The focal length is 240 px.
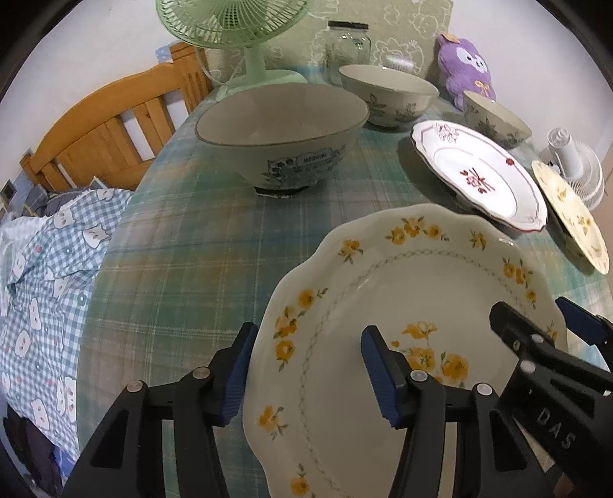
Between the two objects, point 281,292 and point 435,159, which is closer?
point 281,292

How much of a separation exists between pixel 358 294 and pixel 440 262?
6.3 cm

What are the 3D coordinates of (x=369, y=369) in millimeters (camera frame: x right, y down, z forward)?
(28, 47, 100)

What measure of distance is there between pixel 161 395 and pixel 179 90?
2.080ft

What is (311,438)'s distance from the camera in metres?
0.095

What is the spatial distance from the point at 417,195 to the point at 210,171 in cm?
20.4

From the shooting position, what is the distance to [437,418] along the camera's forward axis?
0.051 m

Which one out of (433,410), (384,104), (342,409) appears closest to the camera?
(433,410)

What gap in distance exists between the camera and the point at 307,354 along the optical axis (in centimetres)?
11.2

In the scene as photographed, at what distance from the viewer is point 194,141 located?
24.9 cm

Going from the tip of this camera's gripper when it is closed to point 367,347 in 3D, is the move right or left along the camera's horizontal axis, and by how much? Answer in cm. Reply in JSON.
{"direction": "right", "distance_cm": 2.8}

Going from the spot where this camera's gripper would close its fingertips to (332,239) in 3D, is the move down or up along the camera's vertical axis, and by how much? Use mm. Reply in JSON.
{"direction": "up", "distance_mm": 49}

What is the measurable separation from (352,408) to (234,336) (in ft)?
0.264

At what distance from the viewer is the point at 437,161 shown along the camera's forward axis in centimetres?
20.5

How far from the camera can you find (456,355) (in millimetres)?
117

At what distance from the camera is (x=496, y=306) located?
0.341 feet

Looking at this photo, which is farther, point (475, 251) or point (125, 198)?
point (125, 198)

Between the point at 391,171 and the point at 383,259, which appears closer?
the point at 383,259

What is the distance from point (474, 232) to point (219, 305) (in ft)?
0.584

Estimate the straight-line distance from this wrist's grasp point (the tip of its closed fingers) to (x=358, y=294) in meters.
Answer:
0.034

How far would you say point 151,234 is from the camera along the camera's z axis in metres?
0.175

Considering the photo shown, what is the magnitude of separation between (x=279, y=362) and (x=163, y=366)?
0.087 m

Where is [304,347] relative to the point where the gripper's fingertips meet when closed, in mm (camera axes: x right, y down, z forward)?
(-2, 5, -18)

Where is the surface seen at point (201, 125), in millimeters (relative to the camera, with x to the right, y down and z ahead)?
(-78, -103, 134)

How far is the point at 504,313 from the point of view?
96mm

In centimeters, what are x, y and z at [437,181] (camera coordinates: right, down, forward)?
(12.9, -8.6, 20.1)

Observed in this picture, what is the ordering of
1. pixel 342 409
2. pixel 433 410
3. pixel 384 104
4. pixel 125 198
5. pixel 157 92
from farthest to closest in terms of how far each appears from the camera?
pixel 125 198
pixel 157 92
pixel 384 104
pixel 342 409
pixel 433 410
